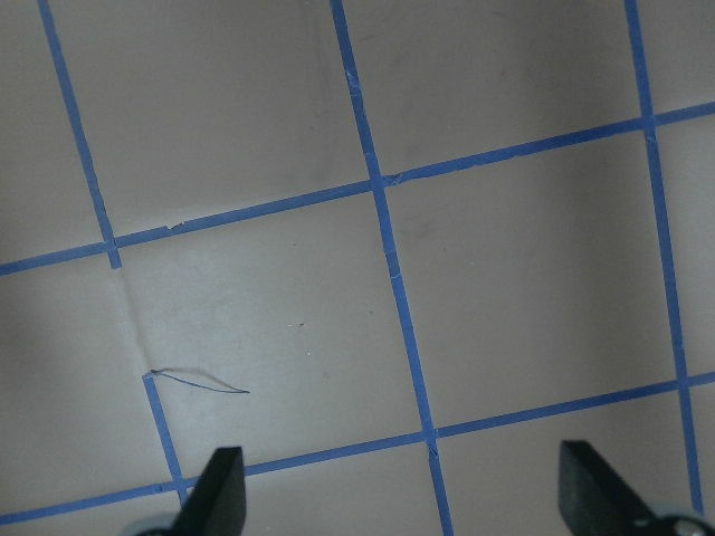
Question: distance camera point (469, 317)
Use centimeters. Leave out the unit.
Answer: 47.4

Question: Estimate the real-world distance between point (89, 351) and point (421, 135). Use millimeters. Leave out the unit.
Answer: 363

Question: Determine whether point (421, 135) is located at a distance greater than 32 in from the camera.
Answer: No

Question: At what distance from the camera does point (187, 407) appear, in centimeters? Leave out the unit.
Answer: 49.2

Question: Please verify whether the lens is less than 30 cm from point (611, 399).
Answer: No

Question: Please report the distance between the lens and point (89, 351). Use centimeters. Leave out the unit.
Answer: 48.4

